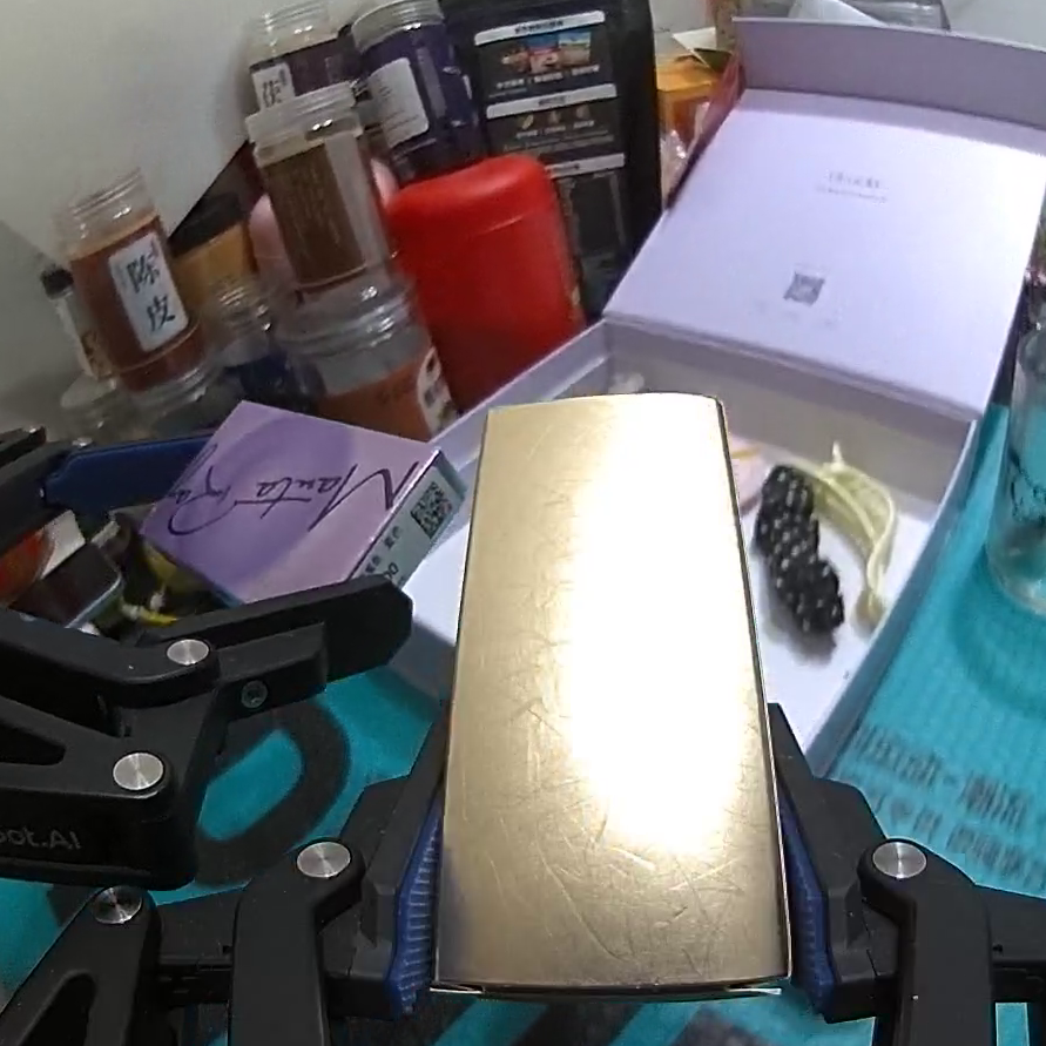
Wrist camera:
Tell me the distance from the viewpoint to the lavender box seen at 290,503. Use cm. 15.1 cm
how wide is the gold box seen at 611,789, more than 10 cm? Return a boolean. false
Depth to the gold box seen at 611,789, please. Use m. 0.094 m
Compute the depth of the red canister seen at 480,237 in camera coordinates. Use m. 0.363 m
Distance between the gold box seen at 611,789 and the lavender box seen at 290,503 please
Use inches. 4.0 in
